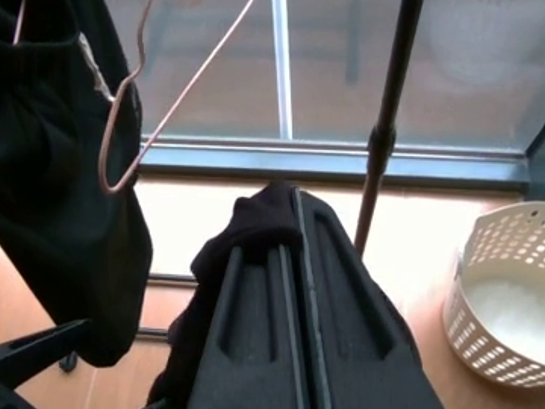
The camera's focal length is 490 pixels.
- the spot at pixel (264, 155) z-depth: 159.4 cm.
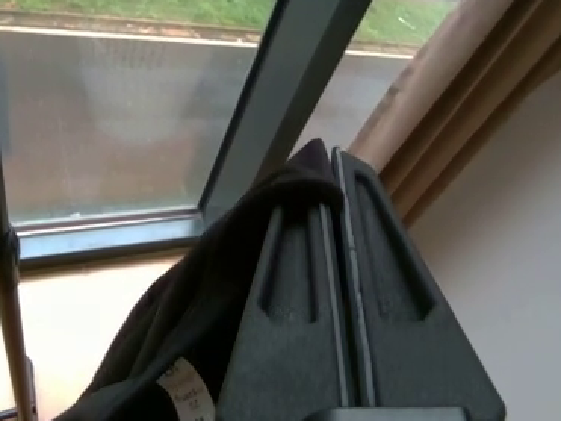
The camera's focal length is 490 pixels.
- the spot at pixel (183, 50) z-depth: 102.6 cm.
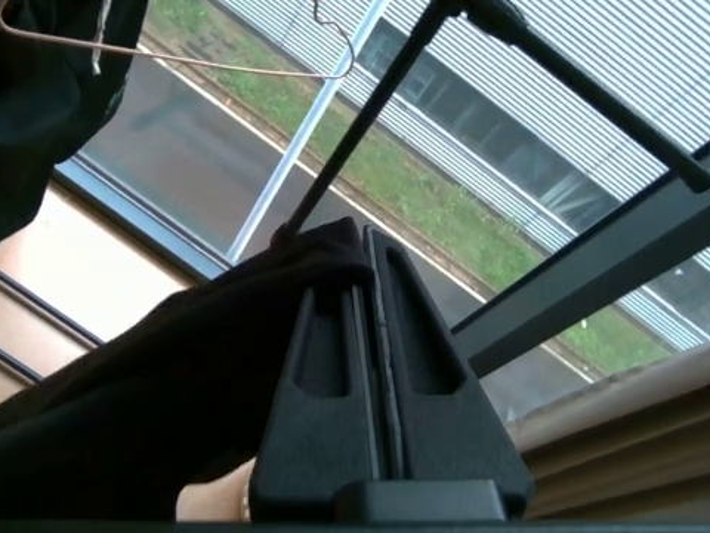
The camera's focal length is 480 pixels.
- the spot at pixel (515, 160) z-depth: 101.2 cm.
